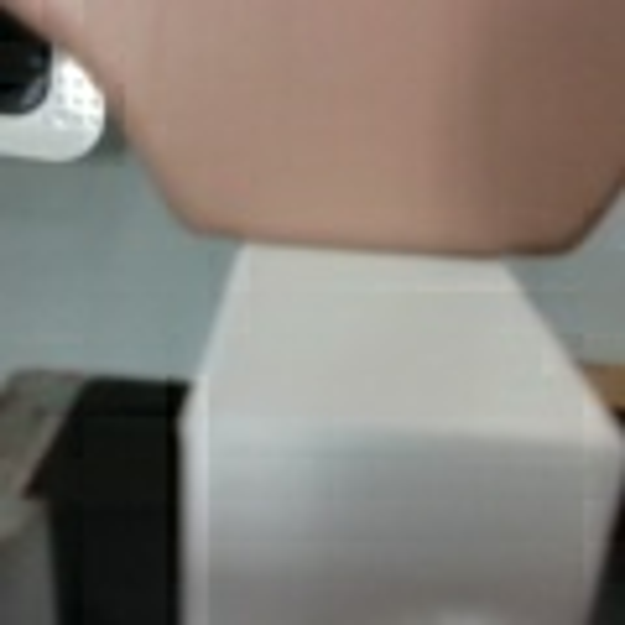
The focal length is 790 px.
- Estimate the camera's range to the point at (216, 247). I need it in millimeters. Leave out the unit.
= 333
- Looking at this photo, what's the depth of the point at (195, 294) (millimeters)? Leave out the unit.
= 339
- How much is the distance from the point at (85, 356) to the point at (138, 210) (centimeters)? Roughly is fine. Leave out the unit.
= 7
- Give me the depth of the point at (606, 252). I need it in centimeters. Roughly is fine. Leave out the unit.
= 33
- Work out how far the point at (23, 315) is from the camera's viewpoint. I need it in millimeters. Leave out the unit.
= 342
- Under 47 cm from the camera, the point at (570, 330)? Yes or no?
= Yes.
